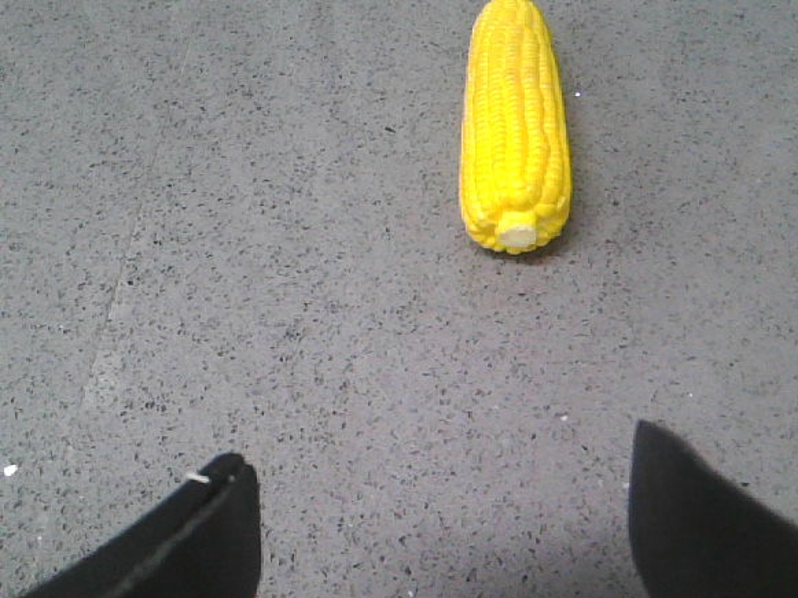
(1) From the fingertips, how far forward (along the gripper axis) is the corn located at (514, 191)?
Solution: 18.6 cm.
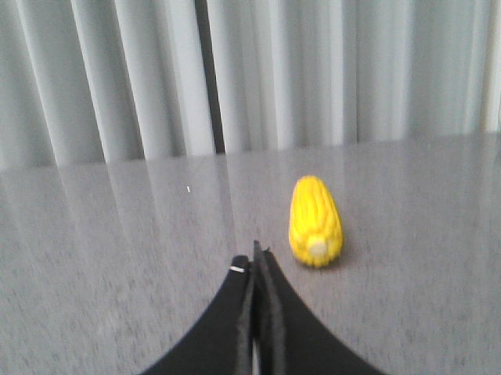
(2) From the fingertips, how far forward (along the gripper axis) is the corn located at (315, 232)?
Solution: 21.0 cm.
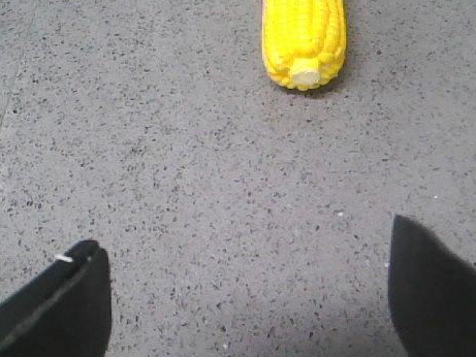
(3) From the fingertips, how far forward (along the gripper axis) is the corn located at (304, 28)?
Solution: 19.3 cm.
